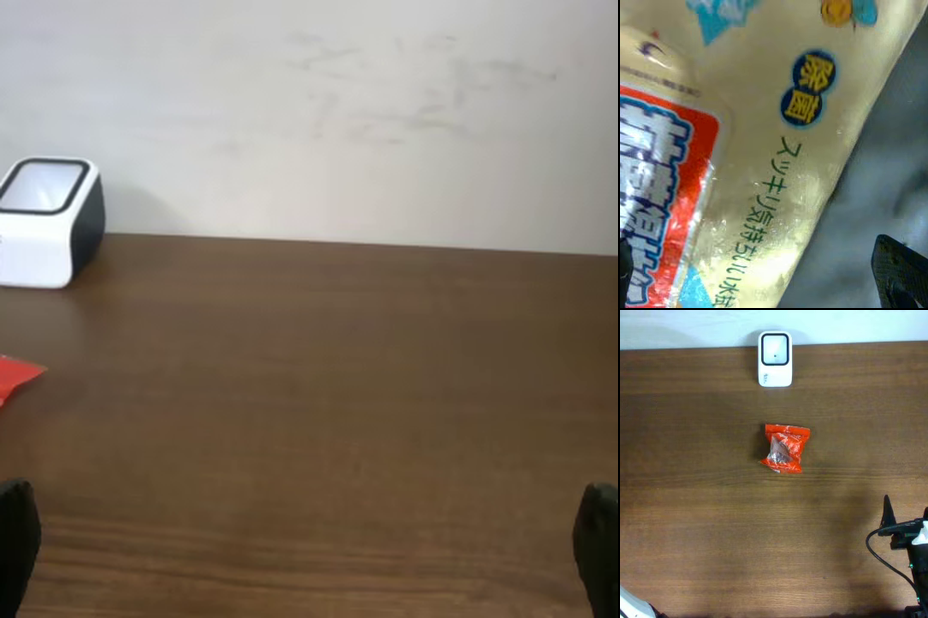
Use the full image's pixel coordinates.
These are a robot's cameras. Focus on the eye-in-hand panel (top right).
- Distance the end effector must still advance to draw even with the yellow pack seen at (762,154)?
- roughly 1.7 cm
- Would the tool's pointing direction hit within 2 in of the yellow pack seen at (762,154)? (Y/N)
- Y
